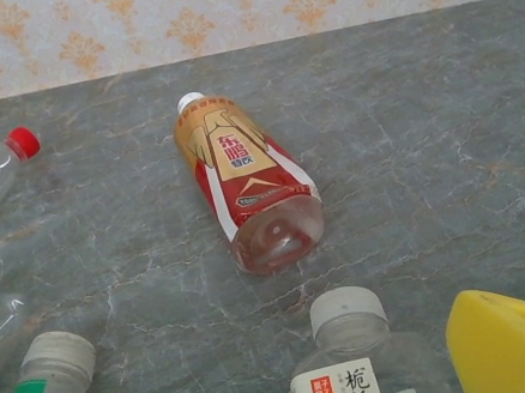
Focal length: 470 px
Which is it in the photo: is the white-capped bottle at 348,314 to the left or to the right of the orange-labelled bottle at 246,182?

right

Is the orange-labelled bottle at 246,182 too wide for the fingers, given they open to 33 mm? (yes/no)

Yes.

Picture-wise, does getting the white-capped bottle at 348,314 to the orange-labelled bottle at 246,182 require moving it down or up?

up

